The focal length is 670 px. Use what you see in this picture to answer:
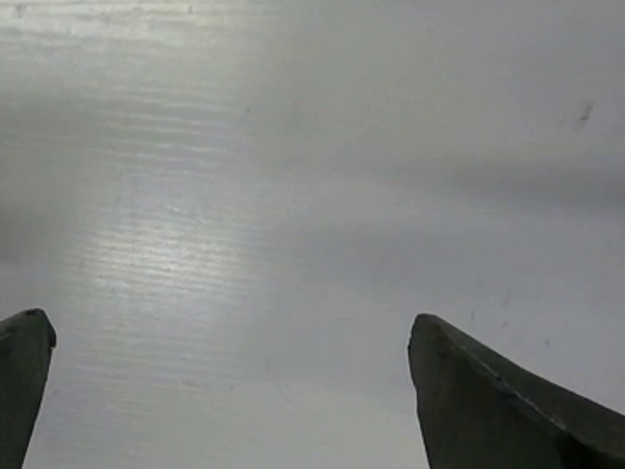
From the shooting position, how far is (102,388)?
0.881ft

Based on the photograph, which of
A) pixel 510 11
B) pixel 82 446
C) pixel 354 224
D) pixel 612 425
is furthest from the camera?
pixel 82 446

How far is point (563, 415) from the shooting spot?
9.1 centimetres

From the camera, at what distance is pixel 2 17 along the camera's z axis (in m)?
0.228

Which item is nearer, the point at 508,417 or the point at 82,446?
the point at 508,417

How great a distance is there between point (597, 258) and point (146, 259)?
162mm

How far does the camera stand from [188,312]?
0.256 metres

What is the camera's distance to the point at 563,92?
224 millimetres

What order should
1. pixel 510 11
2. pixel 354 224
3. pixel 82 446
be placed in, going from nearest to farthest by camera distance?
pixel 510 11, pixel 354 224, pixel 82 446

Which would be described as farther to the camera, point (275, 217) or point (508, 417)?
point (275, 217)

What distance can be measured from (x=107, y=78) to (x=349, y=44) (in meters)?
0.086

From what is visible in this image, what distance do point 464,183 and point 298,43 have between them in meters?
0.074

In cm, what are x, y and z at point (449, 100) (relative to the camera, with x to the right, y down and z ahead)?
(4.5, -4.4, 22.7)

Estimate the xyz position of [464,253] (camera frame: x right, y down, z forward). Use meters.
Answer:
(0.053, 0.007, 0.241)

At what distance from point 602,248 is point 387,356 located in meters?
0.084

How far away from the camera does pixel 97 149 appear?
9.44 inches

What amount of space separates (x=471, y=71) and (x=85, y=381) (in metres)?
0.191

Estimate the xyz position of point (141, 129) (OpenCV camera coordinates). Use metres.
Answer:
(-0.062, -0.038, 0.236)

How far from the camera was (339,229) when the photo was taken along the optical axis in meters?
0.242

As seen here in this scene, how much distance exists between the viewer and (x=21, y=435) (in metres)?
0.127

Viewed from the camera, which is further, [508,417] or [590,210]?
[590,210]

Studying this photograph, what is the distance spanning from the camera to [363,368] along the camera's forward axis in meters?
0.257

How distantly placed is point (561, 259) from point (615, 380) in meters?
0.051
